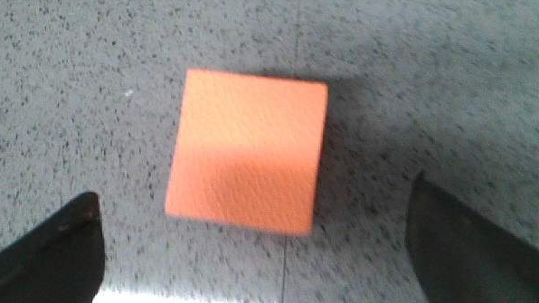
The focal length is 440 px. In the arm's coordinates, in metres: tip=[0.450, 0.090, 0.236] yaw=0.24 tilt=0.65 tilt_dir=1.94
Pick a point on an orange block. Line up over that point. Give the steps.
Orange block: pixel (246, 157)
Where the gripper would land: (272, 222)
Error right in the picture ≈ -0.009 m
Error up in the picture ≈ 0.026 m
Picture right, in the arm's axes = (cos(yaw), sin(yaw)) = (cos(0.24), sin(0.24)) = (0.971, 0.238)
Picture up, in the arm's axes = (-sin(yaw), cos(yaw)) = (-0.238, 0.971)
Move = error right · picture right + error up · picture up = -0.009 · (0.971, 0.238) + 0.026 · (-0.238, 0.971) = (-0.015, 0.023) m
New position = tip + move = (0.450, 0.090) + (-0.015, 0.023) = (0.435, 0.113) m
Distance to move = √((-0.015)² + 0.023²) = 0.027 m
Lined up to begin with (within 0.02 m)? 0.027 ≥ 0.02, so no
